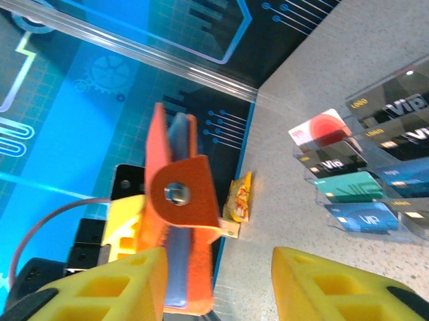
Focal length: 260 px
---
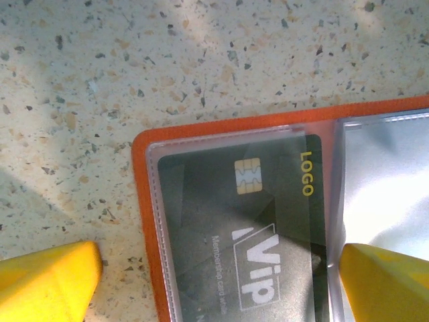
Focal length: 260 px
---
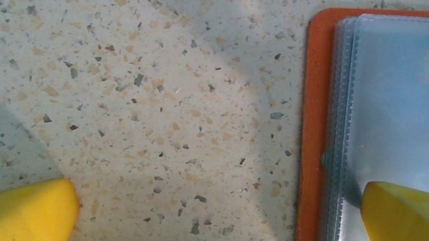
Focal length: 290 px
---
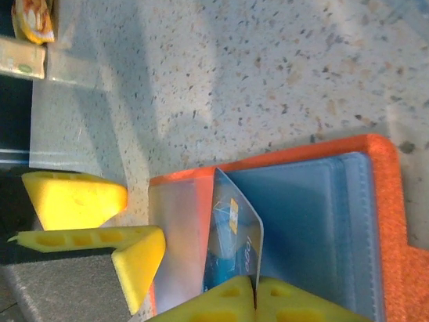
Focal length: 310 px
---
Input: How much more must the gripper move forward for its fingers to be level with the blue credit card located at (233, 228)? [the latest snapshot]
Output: 2.7cm
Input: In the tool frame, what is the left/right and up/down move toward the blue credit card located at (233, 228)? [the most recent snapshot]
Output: left by 0.8cm; up by 0.5cm
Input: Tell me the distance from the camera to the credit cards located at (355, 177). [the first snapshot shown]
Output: 26.1cm
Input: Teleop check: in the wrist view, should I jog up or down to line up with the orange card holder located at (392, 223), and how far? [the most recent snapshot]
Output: up by 2.5cm
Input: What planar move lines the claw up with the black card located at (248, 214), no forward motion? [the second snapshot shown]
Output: right by 1.1cm; up by 1.3cm
